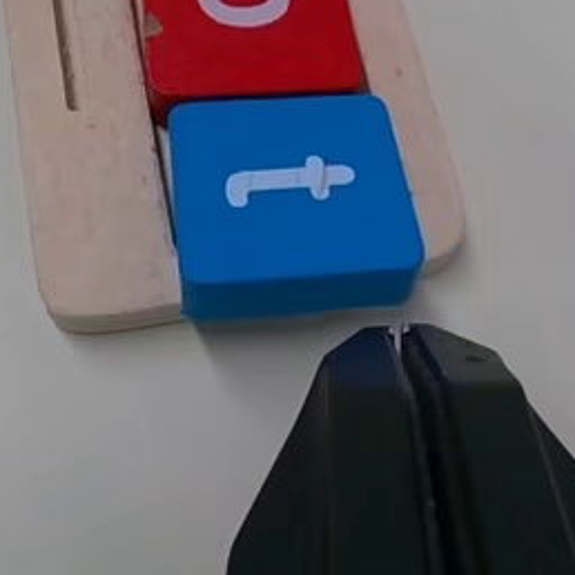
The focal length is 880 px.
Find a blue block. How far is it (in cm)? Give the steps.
Location: (295, 219)
Endpoints: (174, 214), (410, 194)
Size in the image = sqrt((410 - 174)**2 + (214 - 194)**2) = 237 px
Actual size ~ 3.3 cm
Distance = focal length * actual size / size in the image = 880 * 3.3 / 237 = 12.3 cm
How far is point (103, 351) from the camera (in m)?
0.13
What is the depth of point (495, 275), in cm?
14.0
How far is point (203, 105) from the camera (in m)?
0.13
